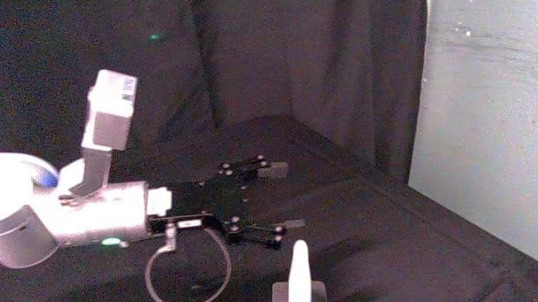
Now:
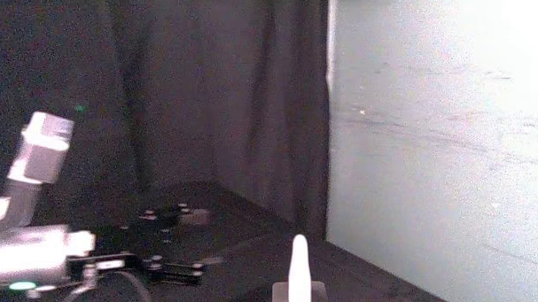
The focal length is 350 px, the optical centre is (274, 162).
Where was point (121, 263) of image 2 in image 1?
[200, 222]
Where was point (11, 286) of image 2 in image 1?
[100, 242]
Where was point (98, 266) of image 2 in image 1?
[178, 225]
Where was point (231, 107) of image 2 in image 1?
[309, 32]
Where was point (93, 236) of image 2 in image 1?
[171, 194]
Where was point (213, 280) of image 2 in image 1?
[292, 229]
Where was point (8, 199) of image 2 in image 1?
[83, 164]
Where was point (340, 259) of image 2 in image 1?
[433, 214]
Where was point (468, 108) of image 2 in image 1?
out of view
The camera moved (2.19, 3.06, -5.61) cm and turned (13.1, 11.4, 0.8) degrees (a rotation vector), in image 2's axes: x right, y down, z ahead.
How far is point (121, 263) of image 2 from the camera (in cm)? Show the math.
Same point in image 1: (200, 222)
Lens distortion: small
With the camera's turn undone = (200, 222) rotated by (-13.1, -11.4, -0.8) degrees = (116, 319)
Disparity in y = 319 - 263 = 56 px
Pixels from centre = 319 - 162 = 157 px
Depth = (focal length * move down - pixels from centre * move ahead) / disparity = (350 * 3.06 - 157 * (-5.61)) / 56 = (1071 - (-880.77)) / 56 = 1951.77 / 56 = 34.9 cm
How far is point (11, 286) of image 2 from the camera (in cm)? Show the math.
Same point in image 1: (100, 242)
Lens distortion: small
With the camera's turn undone = (100, 242) rotated by (-13.1, -11.4, -0.8) degrees = (-19, 355)
Disparity in y = 355 - 286 = 69 px
Pixels from centre = 355 - 162 = 193 px
Depth = (focal length * move down - pixels from centre * move ahead) / disparity = (350 * 3.06 - 193 * (-5.61)) / 69 = (1071 - (-1082.73)) / 69 = 2153.73 / 69 = 31.2 cm
